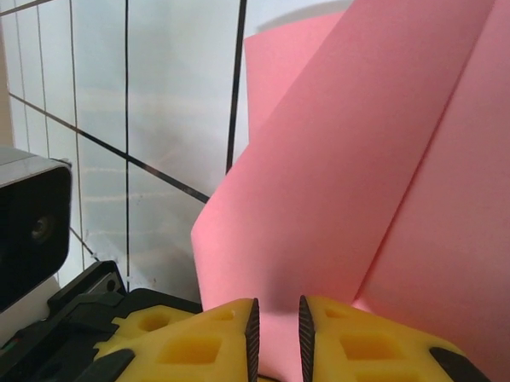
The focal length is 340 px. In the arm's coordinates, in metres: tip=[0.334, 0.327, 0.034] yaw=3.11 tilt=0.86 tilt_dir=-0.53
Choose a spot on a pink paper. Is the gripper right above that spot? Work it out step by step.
Pink paper: at (294, 222)
Where the gripper would land: (293, 308)
Offset right in the picture ≈ 0.000 m
Offset up in the picture ≈ 0.025 m
Picture right, in the arm's axes = (cos(yaw), sin(yaw)) = (cos(3.11), sin(3.11)) = (-1.000, 0.032)
Picture up, in the arm's axes = (-sin(yaw), cos(yaw)) = (-0.032, -1.000)
Move = offset right × picture right + offset up × picture up = 0.000 × (-1.000, 0.032) + 0.025 × (-0.032, -1.000) = (-0.001, -0.025) m
Target = tip + move = (0.334, 0.327) + (-0.001, -0.025) = (0.333, 0.302) m
Distance to move = √((-0.001)² + (-0.025)²) = 0.025 m
Lined up (within 0.02 m)? 0.025 ≥ 0.02, so no
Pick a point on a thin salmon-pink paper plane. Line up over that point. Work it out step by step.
Thin salmon-pink paper plane: at (384, 193)
Where the gripper would land: (293, 308)
Offset right in the picture ≈ 0.022 m
Offset up in the picture ≈ 0.034 m
Picture right, in the arm's axes = (cos(yaw), sin(yaw)) = (cos(3.11), sin(3.11)) = (-1.000, 0.032)
Picture up, in the arm's axes = (-sin(yaw), cos(yaw)) = (-0.032, -1.000)
Move = offset right × picture right + offset up × picture up = 0.022 × (-1.000, 0.032) + 0.034 × (-0.032, -1.000) = (-0.023, -0.033) m
Target = tip + move = (0.334, 0.327) + (-0.023, -0.033) = (0.311, 0.294) m
Distance to move = √((-0.023)² + (-0.033)²) = 0.040 m
Lined up already (within 0.02 m)? 0.040 ≥ 0.02, so no
